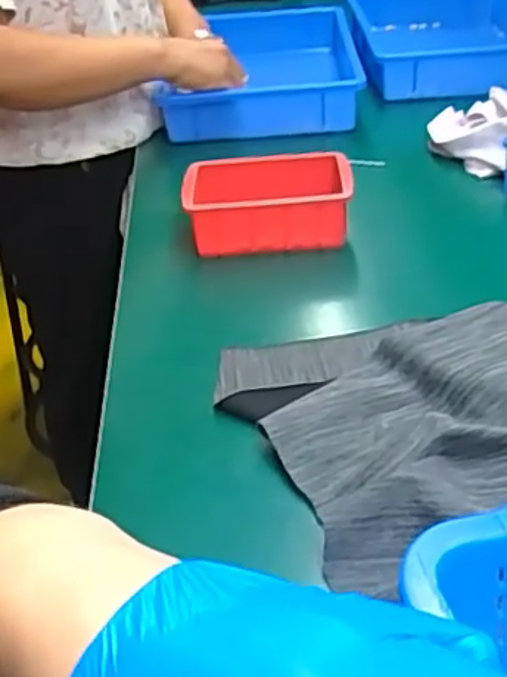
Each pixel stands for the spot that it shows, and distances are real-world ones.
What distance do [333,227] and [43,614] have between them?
1.763ft

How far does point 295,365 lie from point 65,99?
430mm

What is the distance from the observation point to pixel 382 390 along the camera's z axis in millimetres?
560

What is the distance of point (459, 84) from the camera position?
1012mm

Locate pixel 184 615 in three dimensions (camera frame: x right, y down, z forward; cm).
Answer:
(-1.8, 7.2, 22.3)

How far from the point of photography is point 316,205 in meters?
0.701

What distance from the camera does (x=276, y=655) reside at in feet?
0.664

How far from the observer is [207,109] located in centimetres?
92.8

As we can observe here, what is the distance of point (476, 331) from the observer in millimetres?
563

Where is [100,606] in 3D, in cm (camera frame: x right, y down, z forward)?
(-4.1, 7.2, 22.9)

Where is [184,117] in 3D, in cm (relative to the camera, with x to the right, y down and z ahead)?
(-7.8, -25.5, 93.3)

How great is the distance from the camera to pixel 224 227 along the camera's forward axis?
2.375ft

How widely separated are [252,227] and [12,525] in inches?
19.22

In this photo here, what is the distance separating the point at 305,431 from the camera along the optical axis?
1.734ft

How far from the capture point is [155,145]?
97.7 centimetres

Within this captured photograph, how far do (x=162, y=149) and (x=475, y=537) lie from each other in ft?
2.379
